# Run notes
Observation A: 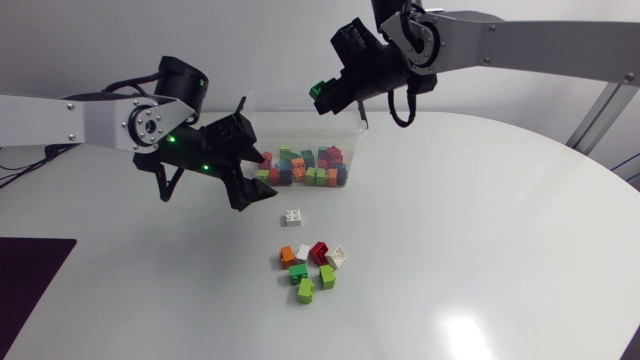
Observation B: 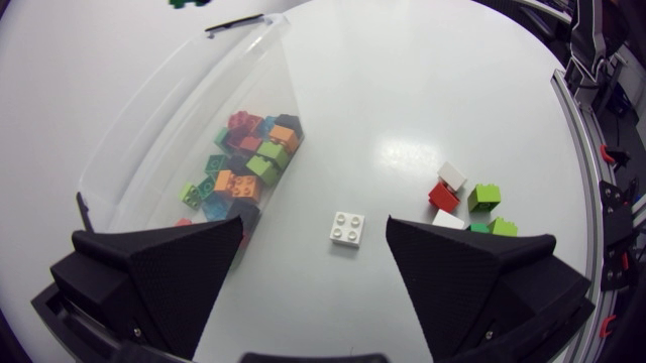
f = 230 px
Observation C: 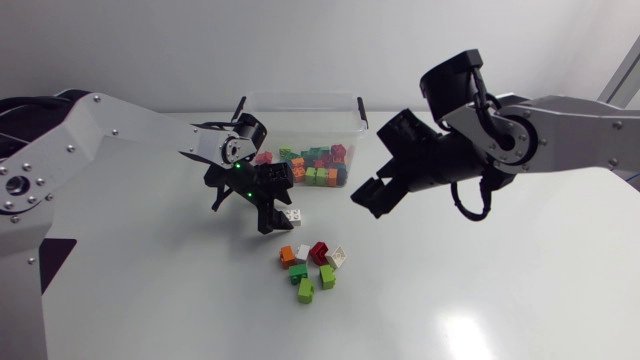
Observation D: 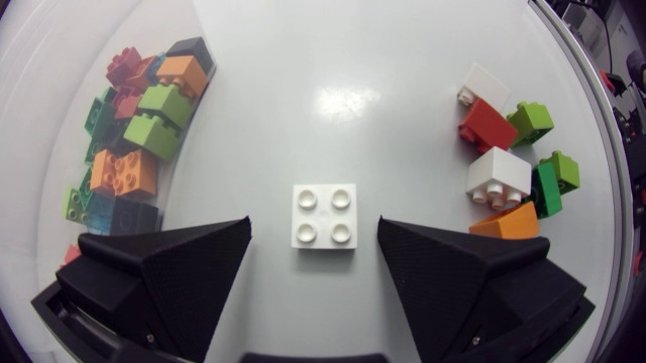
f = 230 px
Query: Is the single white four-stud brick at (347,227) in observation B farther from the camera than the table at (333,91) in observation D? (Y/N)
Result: Y
